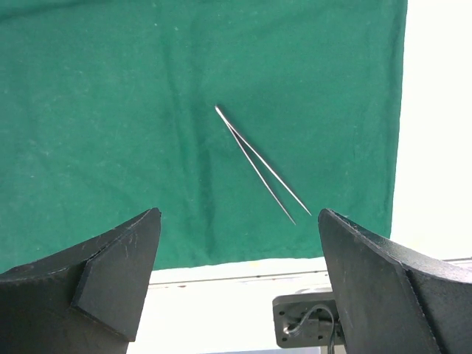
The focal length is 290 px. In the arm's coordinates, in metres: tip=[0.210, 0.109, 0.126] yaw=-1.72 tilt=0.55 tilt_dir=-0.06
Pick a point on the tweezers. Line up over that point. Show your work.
Tweezers: pixel (237, 136)
Going straight down, the gripper lands at: (247, 160)
Gap right in the image ~ -0.008 m
Gap up in the image ~ 0.021 m
Image right, in the arm's axes = (cos(yaw), sin(yaw)) = (cos(-1.72), sin(-1.72)) = (-0.149, -0.989)
Image up, in the arm's axes = (-sin(yaw), cos(yaw)) = (0.989, -0.149)
Move = gap right * image right + gap up * image up = -0.008 * (-0.149, -0.989) + 0.021 * (0.989, -0.149) = (0.022, 0.005) m
Target = tip + move = (0.210, 0.109) + (0.022, 0.005) = (0.232, 0.114) m
Length of the move = sqrt(0.022**2 + 0.005**2) = 0.023 m
Lined up already (within 0.02 m)? 0.023 >= 0.02, so no
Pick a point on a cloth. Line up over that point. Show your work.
Cloth: pixel (113, 133)
Going straight down, the gripper lands at: (247, 160)
Gap right in the image ~ -0.116 m
Gap up in the image ~ 0.023 m
Image right, in the arm's axes = (cos(yaw), sin(yaw)) = (cos(-1.72), sin(-1.72)) = (-0.149, -0.989)
Image up, in the arm's axes = (-sin(yaw), cos(yaw)) = (0.989, -0.149)
Move = gap right * image right + gap up * image up = -0.116 * (-0.149, -0.989) + 0.023 * (0.989, -0.149) = (0.040, 0.111) m
Target = tip + move = (0.210, 0.109) + (0.040, 0.111) = (0.250, 0.220) m
Length of the move = sqrt(0.040**2 + 0.111**2) = 0.118 m
Lined up already (within 0.02 m)? 0.118 >= 0.02, so no
